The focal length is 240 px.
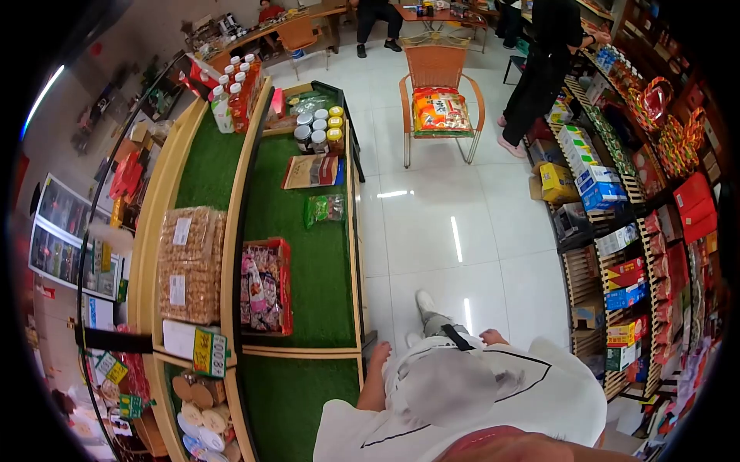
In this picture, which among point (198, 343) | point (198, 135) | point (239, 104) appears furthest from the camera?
point (198, 135)

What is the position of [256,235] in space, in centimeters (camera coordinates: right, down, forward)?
(-58.6, 2.1, 112.0)

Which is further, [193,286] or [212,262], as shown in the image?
[212,262]

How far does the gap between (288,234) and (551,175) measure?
1826 millimetres

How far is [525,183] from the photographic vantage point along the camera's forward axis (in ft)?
5.294

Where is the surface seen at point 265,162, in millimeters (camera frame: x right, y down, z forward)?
(-592, -388, 1203)

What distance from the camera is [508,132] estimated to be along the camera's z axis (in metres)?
1.592

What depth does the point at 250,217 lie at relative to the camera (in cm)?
115.2

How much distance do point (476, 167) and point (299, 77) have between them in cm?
247.2

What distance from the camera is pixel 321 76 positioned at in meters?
2.450

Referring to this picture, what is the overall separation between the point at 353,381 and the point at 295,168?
1.026 metres

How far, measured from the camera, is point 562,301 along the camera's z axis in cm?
127.0

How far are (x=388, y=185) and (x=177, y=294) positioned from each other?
159.7cm

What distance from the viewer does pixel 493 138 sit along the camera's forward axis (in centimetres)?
174.6

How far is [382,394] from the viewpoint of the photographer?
20.04 inches

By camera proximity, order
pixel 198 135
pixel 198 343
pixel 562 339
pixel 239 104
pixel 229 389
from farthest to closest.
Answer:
pixel 562 339 → pixel 198 135 → pixel 239 104 → pixel 229 389 → pixel 198 343

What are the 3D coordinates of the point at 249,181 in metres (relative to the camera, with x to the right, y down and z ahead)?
(-0.423, -0.172, 0.738)

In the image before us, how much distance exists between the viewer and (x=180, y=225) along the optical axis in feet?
1.720

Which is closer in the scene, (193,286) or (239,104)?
(193,286)

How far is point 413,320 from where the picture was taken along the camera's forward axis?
142.5cm

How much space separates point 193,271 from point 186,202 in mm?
342

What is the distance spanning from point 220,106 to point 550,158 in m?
2.140

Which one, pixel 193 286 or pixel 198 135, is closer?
pixel 193 286
